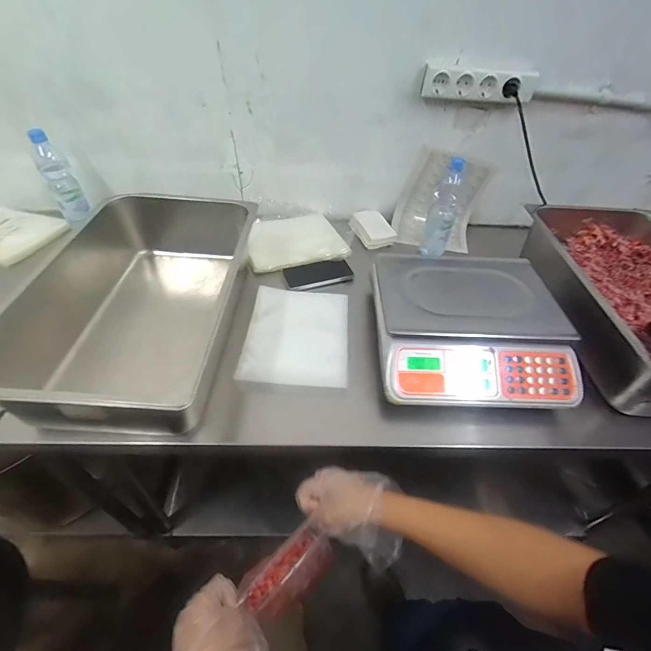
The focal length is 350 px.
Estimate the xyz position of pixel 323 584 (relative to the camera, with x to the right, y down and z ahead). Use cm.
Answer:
(-0.6, 77.3, 105.9)

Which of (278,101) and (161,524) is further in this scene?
(161,524)

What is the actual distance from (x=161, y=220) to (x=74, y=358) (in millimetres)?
347

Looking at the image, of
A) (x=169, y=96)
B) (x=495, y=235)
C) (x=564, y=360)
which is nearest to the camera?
(x=564, y=360)

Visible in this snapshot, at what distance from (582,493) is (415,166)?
3.730ft

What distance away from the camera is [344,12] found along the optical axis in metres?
0.648

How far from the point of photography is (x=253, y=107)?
30.23 inches

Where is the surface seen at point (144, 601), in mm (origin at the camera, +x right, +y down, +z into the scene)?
(-552, 840, 1079)

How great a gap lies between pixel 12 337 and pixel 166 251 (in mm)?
381

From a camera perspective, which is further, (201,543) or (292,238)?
(201,543)

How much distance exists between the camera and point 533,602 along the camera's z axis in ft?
0.984

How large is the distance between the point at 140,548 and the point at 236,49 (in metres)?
1.391

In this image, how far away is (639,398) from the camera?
0.519m

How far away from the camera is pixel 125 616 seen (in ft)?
3.446

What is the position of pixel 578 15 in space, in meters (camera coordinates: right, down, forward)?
(0.329, -0.403, 0.461)

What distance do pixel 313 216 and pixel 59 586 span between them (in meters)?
1.285

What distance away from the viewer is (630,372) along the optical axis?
1.797 ft

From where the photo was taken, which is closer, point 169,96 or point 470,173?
point 169,96

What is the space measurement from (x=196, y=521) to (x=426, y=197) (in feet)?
3.825

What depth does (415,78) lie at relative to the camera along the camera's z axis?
27.72 inches

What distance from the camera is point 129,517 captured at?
1046 mm

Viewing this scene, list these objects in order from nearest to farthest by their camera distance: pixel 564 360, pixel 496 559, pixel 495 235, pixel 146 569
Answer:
pixel 496 559 < pixel 564 360 < pixel 495 235 < pixel 146 569

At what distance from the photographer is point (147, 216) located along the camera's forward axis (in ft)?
2.540
